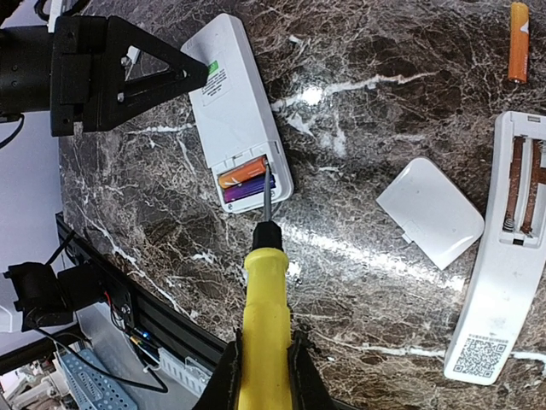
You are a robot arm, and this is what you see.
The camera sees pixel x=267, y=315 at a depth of 93 millimetres.
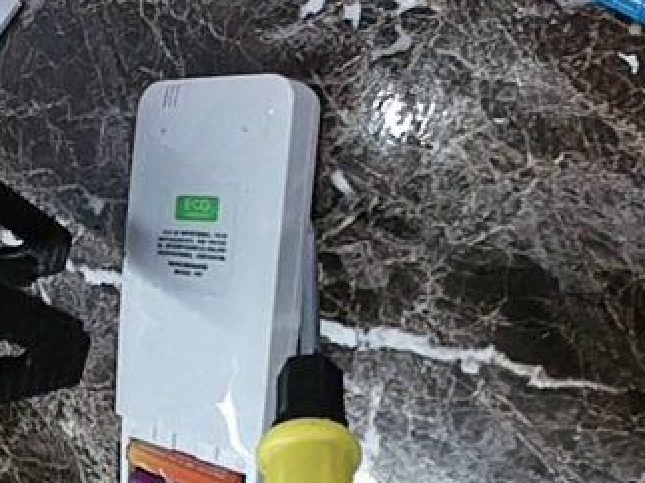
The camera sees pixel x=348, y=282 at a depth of 182 millimetres.
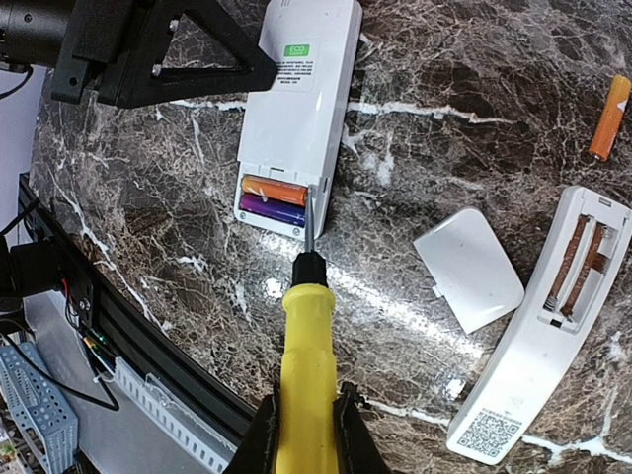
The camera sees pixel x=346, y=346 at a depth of 191 millimetres.
